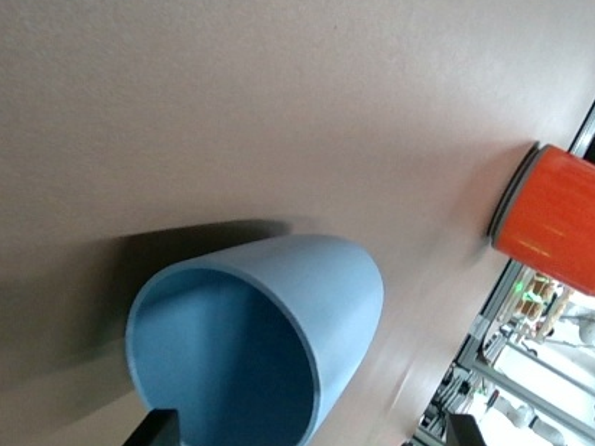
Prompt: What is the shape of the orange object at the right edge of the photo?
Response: Roughly cylindrical

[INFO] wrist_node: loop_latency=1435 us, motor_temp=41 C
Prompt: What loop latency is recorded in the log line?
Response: The recorded loop latency is 1435 us.

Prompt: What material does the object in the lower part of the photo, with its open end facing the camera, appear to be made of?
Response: Apparently plastic

Prompt: Between pixel 497,9 and the orange canister @ 582,221, which is further from where the shot was taken?
Response: Given the orange canister @ 582,221 and pixel 497,9, the farther one from the lens is the orange canister @ 582,221.

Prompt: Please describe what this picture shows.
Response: The picture shows a hollow light-blue cup-like object with its opening towards the camera and an orange cylindrical object on a plain brownish surface, with dark gripper tips at the bottom edge and a cluttered workspace in the background at the lower right.

